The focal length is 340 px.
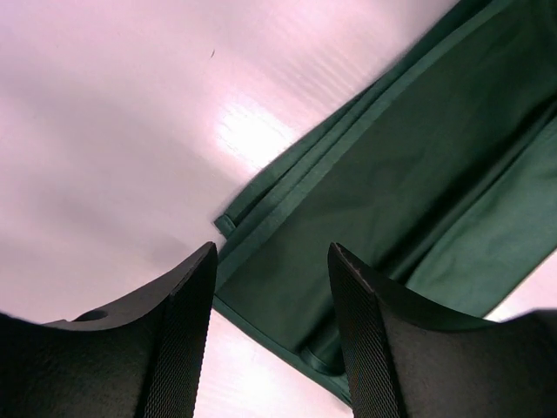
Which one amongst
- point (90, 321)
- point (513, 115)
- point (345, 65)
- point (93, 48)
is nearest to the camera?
point (90, 321)

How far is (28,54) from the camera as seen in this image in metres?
0.14

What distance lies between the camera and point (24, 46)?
0.470 feet

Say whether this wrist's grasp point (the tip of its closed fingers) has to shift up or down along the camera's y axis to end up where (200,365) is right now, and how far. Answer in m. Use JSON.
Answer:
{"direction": "down", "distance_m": 0.035}

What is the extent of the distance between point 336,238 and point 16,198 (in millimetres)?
161

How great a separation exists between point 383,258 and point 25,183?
0.631 ft

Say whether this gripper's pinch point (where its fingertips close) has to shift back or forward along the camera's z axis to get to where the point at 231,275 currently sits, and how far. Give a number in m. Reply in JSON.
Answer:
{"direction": "forward", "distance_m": 0.038}

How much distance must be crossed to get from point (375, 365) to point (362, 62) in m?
0.15

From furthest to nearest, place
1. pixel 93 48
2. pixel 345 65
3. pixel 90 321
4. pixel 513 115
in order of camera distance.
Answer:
pixel 513 115 > pixel 345 65 > pixel 93 48 > pixel 90 321

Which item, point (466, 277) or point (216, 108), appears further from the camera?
point (466, 277)

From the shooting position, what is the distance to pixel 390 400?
0.07 metres

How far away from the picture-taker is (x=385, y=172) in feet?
0.64

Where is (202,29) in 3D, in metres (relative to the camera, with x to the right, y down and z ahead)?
(-0.036, -0.085, 0.158)

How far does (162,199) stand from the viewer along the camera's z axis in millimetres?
171

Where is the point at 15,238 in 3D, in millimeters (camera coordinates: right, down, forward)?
(-124, 13, 159)

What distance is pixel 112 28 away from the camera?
0.15 m

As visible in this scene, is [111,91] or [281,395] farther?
[281,395]

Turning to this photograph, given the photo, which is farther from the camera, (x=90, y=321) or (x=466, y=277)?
(x=466, y=277)

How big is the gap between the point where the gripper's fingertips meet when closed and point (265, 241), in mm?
38

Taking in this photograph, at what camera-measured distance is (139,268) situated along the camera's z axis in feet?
0.58

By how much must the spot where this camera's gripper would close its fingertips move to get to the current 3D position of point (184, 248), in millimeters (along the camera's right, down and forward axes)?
(-47, 2, 30)

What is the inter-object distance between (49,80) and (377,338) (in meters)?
0.17

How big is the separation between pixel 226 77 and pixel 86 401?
0.482ft

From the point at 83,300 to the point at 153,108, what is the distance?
103mm

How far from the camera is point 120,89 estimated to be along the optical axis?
15.6 centimetres

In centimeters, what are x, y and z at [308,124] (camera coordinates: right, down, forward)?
(1.5, -4.6, 18.0)

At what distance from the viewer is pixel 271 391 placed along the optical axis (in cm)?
21.4
